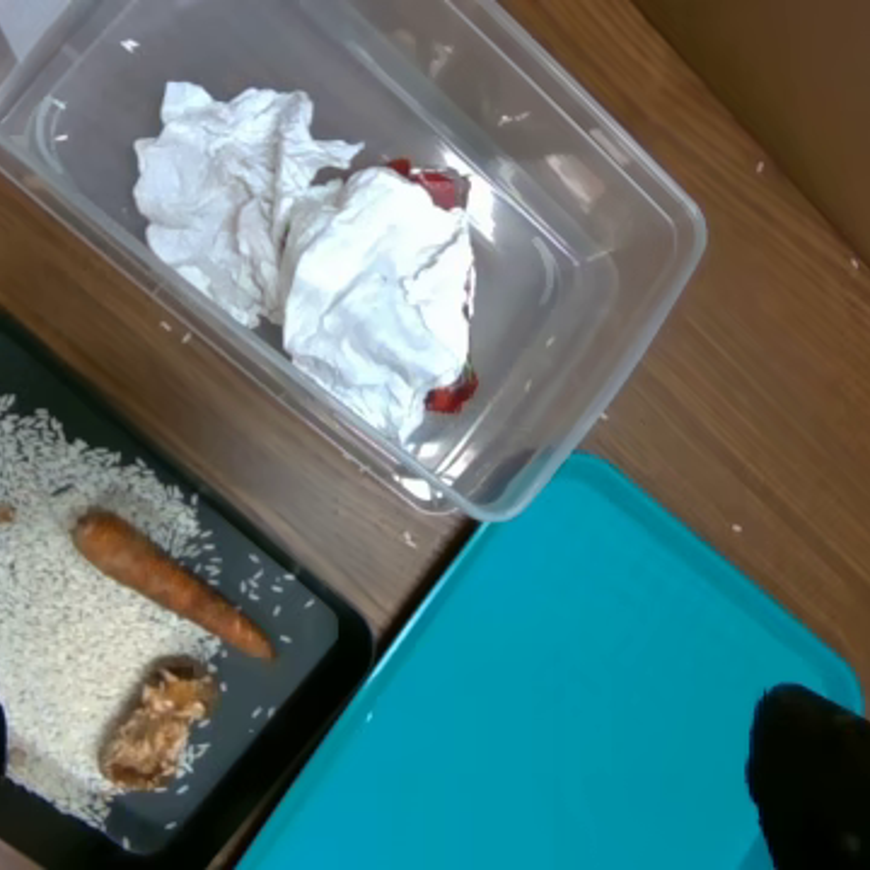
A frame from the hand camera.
What is the full left/right, up/down, forward/back move of the jaws toward the red wrapper located at x=431, y=189?
right 25 millimeters; up 10 millimeters; forward 344 millimeters
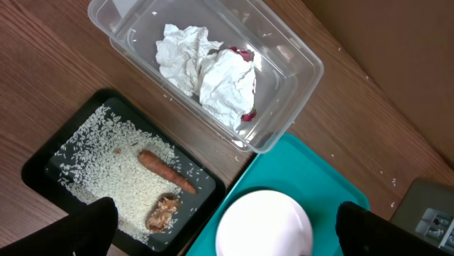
What is the full left/right, up/down, forward/back move of the jaws toward the red wrapper located at x=243, y=56?
right 27 millimeters; up 9 millimeters; forward 344 millimeters
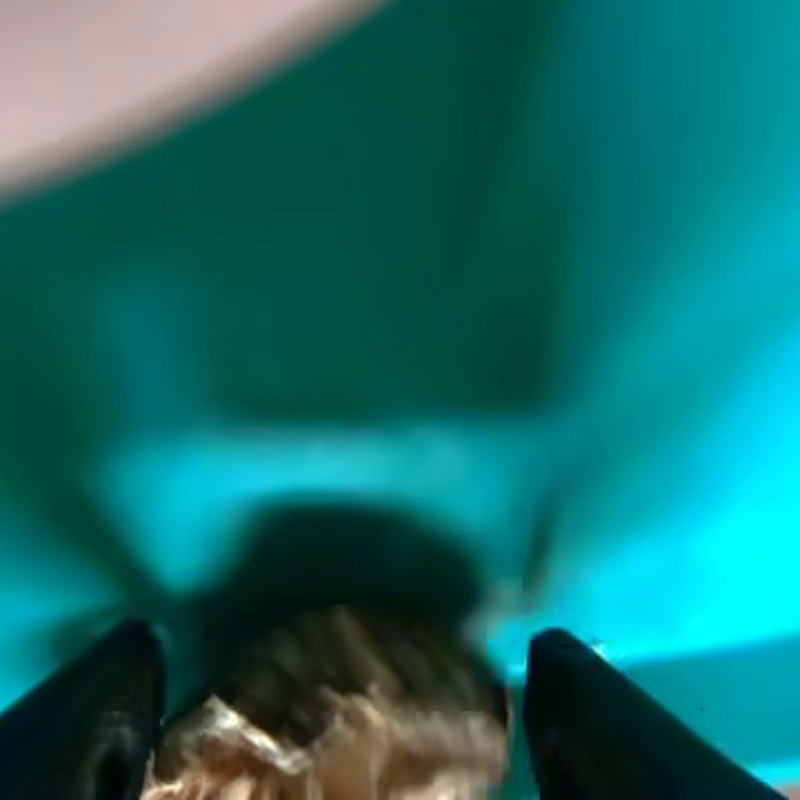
What is the full left/right, up/down, forward/back move of the jaws toward the brown food chunk located at x=334, y=712?
left 1 millimeter; down 0 millimeters; back 9 millimeters
